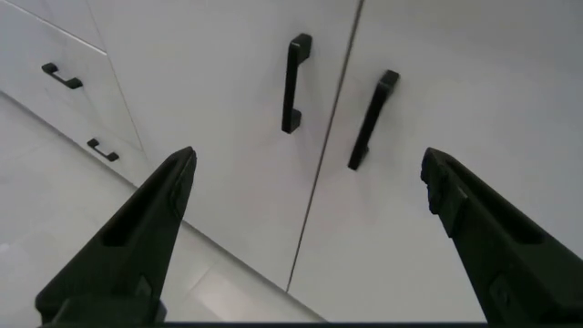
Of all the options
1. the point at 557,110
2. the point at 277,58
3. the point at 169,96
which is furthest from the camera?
the point at 169,96

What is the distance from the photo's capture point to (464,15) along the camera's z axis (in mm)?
173

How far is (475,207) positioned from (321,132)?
21.5 cm

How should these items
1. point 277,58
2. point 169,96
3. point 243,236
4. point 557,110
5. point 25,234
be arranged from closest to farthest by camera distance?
1. point 557,110
2. point 277,58
3. point 169,96
4. point 243,236
5. point 25,234

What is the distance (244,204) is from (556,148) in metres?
0.398

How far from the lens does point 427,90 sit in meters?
0.211

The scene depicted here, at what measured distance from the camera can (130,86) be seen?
48.0 centimetres

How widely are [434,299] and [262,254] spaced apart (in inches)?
12.69

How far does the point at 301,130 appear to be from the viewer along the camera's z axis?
1.018ft

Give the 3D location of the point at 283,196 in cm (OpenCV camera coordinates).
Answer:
(-0.7, 4.5, 40.8)

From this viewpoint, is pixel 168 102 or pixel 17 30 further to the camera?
pixel 17 30

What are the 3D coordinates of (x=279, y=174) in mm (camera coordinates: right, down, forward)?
(-12, 14, 383)

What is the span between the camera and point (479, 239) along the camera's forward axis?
85mm

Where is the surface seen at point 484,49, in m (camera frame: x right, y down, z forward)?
(0.118, -0.069, 0.177)

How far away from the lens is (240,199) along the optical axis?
1.608ft

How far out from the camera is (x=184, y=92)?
397 millimetres

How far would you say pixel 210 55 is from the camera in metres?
0.322

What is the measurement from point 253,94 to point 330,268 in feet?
0.933

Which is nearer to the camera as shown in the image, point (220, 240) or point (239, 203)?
point (239, 203)

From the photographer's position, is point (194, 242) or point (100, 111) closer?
point (100, 111)

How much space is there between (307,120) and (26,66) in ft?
2.740

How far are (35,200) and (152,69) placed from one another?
77.7 centimetres

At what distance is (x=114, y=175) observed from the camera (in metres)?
0.958
